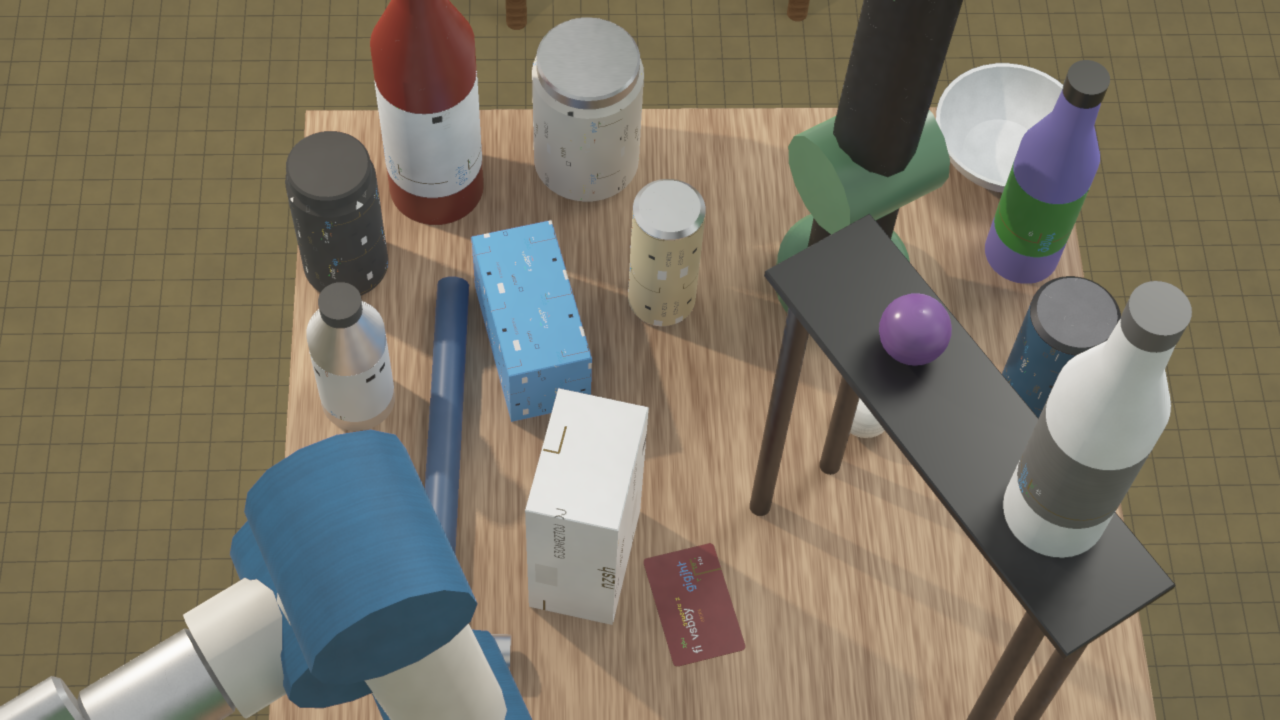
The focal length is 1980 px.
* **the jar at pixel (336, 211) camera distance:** 1.44 meters
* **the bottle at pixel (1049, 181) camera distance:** 1.46 meters
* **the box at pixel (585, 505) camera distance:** 1.29 meters
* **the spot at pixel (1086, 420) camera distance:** 1.01 meters
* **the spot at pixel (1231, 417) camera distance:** 2.41 meters
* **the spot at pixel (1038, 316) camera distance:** 1.42 meters
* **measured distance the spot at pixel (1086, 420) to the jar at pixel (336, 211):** 0.64 meters
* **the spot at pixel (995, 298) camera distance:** 1.57 meters
